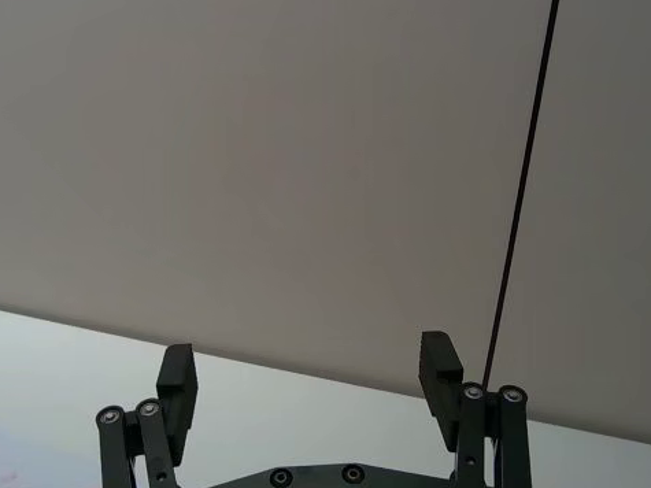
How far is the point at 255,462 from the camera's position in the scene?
385 mm

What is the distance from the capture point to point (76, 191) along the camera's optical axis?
48.5 cm

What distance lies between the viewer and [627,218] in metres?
0.352

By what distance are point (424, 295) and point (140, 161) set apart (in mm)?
259

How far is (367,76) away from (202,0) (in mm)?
134

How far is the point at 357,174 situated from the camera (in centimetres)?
39.6

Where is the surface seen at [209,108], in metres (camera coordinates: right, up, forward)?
(-0.091, 0.105, 0.410)

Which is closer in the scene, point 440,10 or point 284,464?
point 440,10

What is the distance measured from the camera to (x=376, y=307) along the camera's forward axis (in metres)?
0.435

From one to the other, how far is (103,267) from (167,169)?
136 millimetres

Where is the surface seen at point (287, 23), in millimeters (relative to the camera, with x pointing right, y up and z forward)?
(-27, 153, 367)

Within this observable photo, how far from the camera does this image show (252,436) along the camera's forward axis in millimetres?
405

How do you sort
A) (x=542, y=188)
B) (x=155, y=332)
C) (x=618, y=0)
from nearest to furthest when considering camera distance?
(x=618, y=0) < (x=542, y=188) < (x=155, y=332)

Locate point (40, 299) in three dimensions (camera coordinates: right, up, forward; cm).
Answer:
(-30.1, -5.9, 55.5)

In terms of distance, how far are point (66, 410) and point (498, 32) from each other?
1.350 ft

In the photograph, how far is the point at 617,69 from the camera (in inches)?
12.62

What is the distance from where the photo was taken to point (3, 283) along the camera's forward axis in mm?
563

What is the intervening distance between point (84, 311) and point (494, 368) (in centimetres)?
39.2

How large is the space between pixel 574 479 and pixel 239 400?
0.248m

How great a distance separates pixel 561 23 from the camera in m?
0.319

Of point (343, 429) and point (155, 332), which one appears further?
point (155, 332)

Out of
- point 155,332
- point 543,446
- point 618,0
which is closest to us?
point 618,0

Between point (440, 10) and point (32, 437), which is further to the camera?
point (32, 437)
